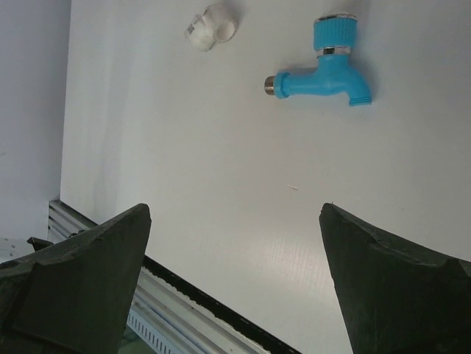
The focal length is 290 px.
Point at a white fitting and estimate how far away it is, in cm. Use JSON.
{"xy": [210, 29], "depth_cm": 35.0}
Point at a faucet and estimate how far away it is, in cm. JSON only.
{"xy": [334, 77], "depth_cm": 26.1}
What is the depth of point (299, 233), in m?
0.31
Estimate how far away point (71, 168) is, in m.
0.69
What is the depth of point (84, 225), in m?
0.64
